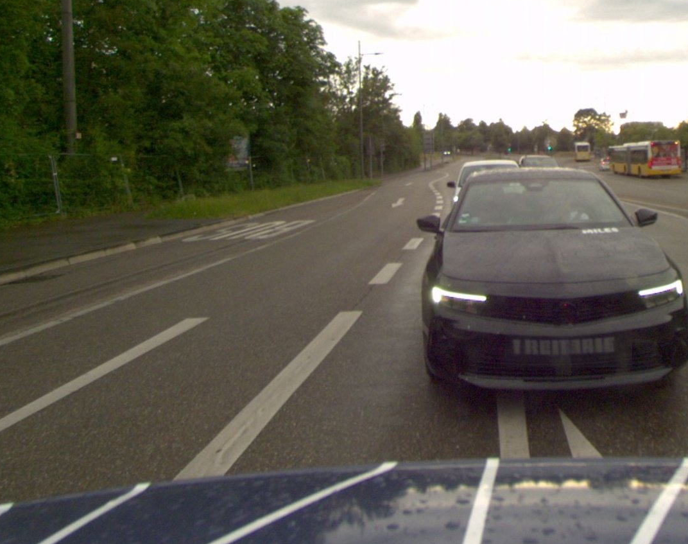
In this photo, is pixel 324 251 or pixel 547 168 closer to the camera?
pixel 324 251

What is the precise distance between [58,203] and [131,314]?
1347 cm

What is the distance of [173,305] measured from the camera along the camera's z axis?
8571 millimetres

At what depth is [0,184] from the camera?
18.0 metres

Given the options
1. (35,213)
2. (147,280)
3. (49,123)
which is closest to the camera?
(147,280)

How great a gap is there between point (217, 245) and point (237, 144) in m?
20.0

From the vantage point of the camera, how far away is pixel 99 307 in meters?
8.92

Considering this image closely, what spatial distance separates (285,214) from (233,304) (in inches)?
549

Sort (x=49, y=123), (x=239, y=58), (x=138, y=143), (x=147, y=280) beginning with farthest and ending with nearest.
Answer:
(x=239, y=58) > (x=138, y=143) > (x=49, y=123) > (x=147, y=280)

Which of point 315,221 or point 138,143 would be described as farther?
point 138,143

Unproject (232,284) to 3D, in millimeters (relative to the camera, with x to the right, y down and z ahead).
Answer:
(-1513, 100, 9606)

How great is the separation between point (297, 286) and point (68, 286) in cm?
395

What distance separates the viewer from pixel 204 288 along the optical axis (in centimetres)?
953

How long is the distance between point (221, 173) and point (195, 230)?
1341 centimetres

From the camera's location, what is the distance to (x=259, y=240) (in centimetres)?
1509

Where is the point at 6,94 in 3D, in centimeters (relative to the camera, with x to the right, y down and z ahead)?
(-892, -509, 1835)

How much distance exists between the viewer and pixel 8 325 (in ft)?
27.6

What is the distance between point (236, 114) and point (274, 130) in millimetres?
6870

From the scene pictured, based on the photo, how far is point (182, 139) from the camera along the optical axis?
25.1 m

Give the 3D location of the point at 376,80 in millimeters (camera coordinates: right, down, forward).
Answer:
(3339, -18937, 56840)

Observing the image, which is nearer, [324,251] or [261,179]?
[324,251]

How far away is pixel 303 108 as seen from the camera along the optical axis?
130 feet

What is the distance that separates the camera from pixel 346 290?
8.25 meters
